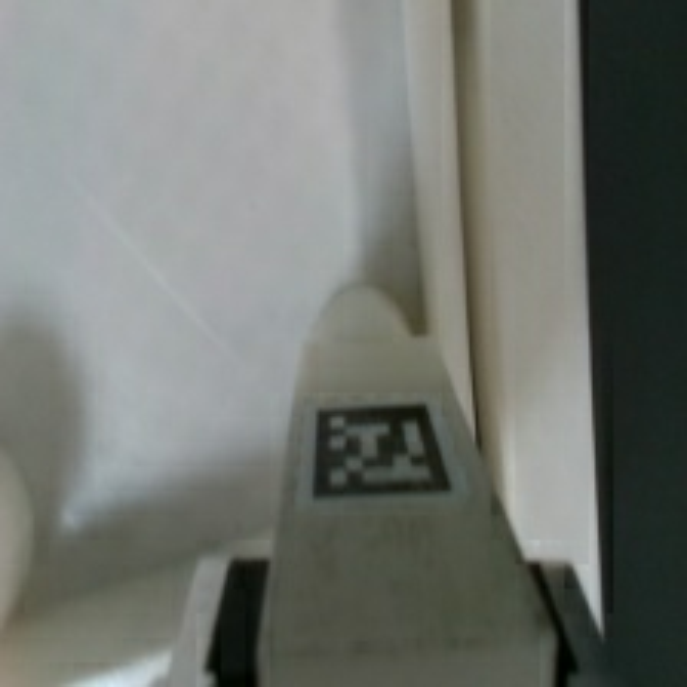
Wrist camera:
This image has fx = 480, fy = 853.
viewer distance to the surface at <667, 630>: 158 millimeters
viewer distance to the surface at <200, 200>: 130 millimeters
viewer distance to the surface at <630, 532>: 152 millimeters
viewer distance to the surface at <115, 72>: 124 millimeters
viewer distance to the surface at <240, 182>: 130 millimeters
